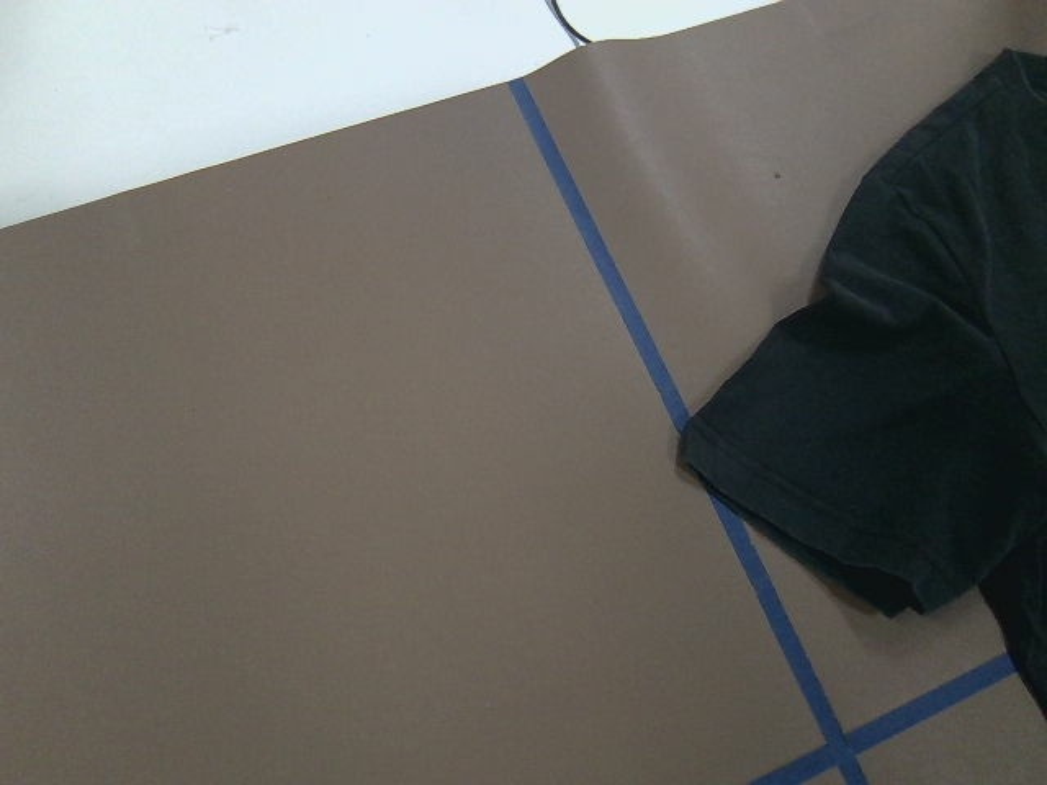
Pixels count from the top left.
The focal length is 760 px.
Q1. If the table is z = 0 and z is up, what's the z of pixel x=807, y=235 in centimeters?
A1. 0.0cm.

